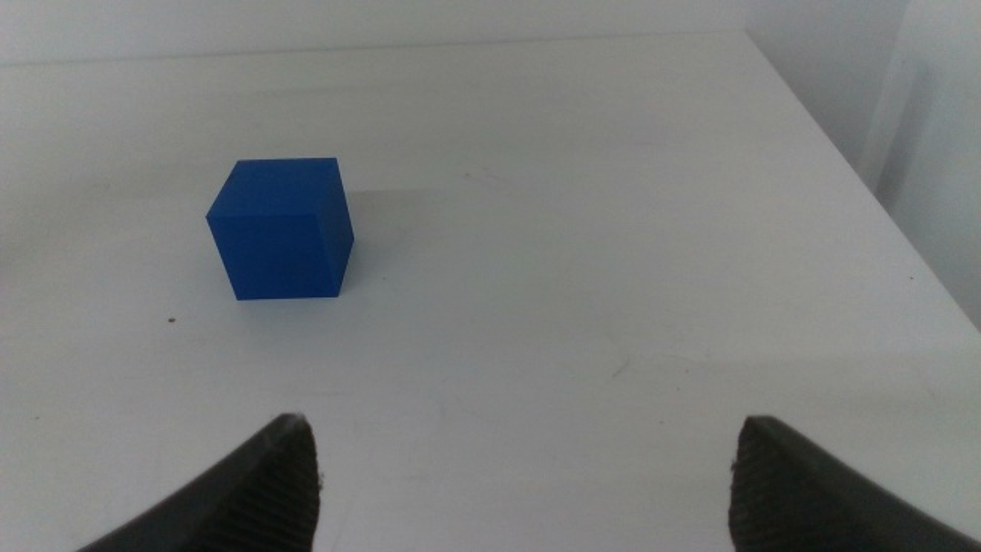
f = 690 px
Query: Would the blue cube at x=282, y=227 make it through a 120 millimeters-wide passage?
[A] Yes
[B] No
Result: A
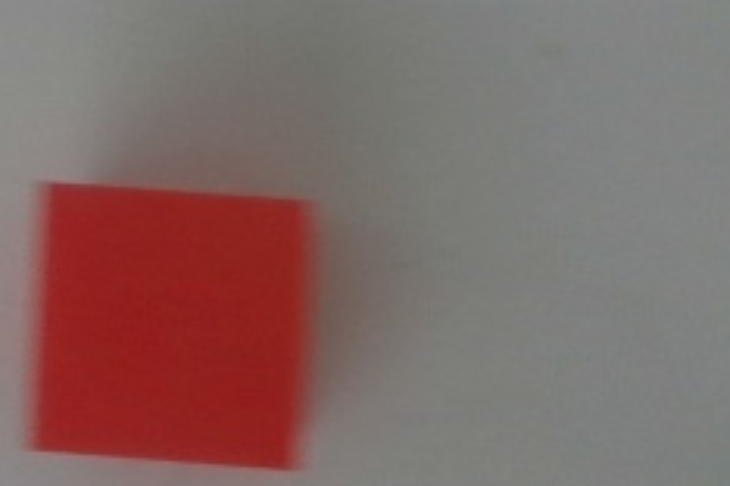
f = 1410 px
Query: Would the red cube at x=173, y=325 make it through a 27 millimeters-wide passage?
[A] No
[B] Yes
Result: A
